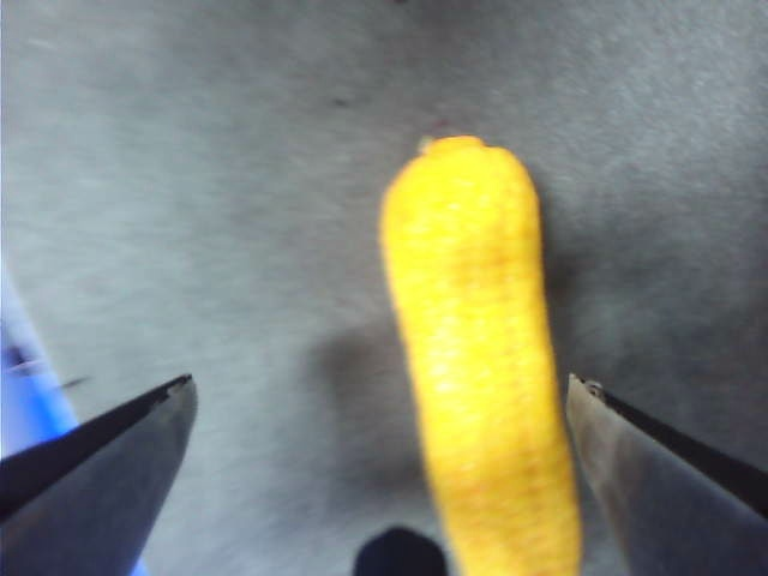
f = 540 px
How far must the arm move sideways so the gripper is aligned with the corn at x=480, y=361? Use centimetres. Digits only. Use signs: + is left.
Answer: -2.1
